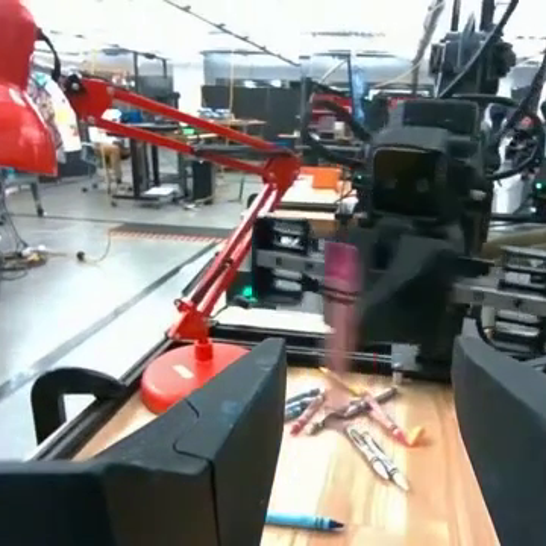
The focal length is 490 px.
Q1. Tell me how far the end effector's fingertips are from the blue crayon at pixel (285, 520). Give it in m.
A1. I estimate 0.350 metres.

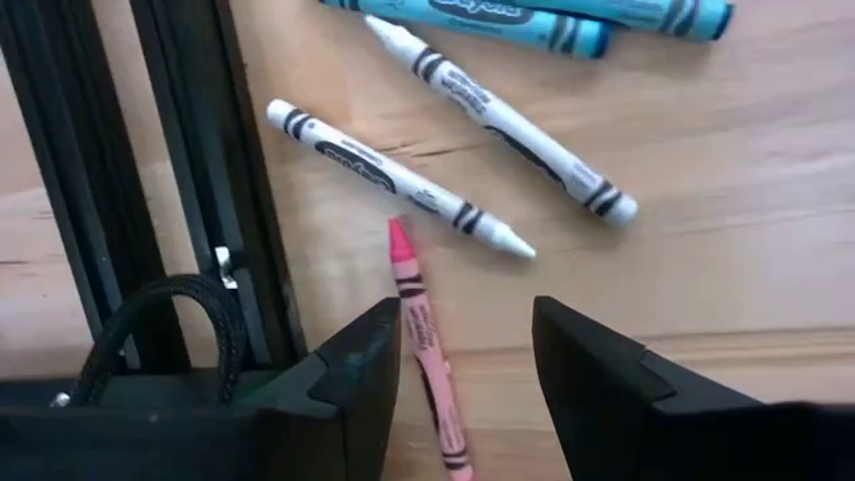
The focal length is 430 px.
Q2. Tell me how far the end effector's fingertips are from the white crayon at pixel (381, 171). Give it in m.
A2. I estimate 0.052 metres.

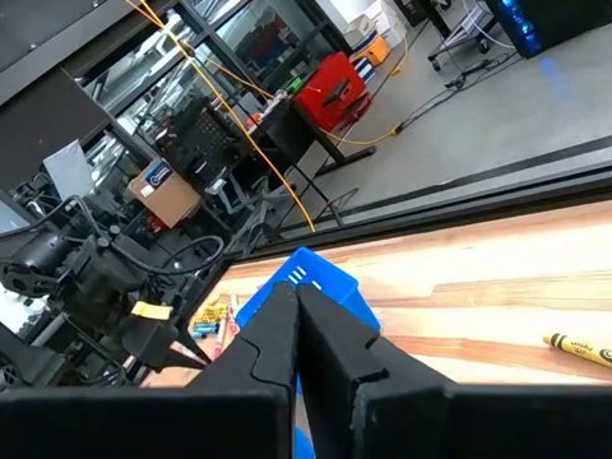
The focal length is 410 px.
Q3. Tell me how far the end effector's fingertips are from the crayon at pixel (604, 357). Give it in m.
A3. I estimate 0.211 metres.

